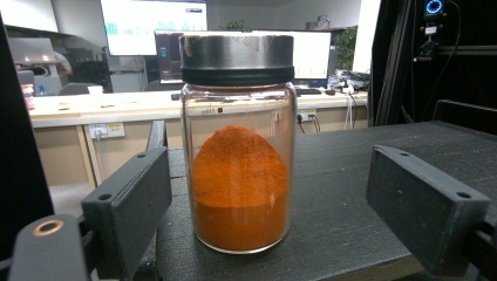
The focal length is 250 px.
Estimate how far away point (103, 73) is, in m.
4.113
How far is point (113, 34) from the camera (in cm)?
347.5
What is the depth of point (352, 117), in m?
1.734
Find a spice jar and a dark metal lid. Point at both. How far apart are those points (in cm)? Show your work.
Spice jar: pixel (238, 96), depth: about 13.5 cm
Dark metal lid: pixel (237, 69), depth: about 12.9 cm
Gap across the image: about 1.3 cm
Depth gap = 13.5 - 12.9 = 0.6 cm
Total distance = sqrt(gap across the image^2 + depth gap^2) = sqrt(1.3^2 + 0.6^2) = 1.4 cm
